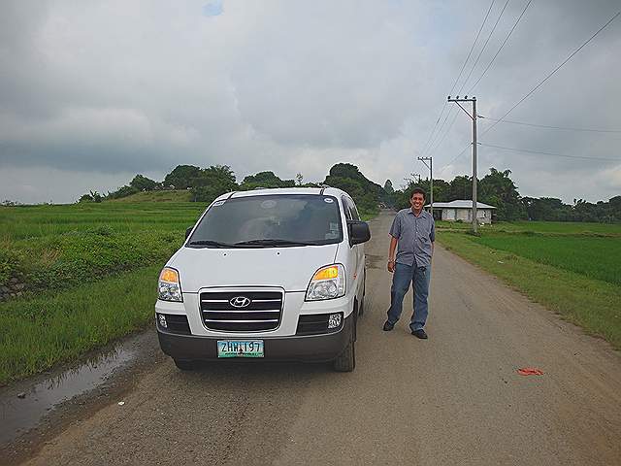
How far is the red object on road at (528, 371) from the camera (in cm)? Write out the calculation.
Opposite edges: (516, 371), (542, 371)
True size ≈ 26.3 cm
Apparent size = 542 - 516 = 26 px
Focal length ≈ 520 px
Depth = focal length · true size / apparent size = 520 · 26.3 / 26 = 526.0 cm
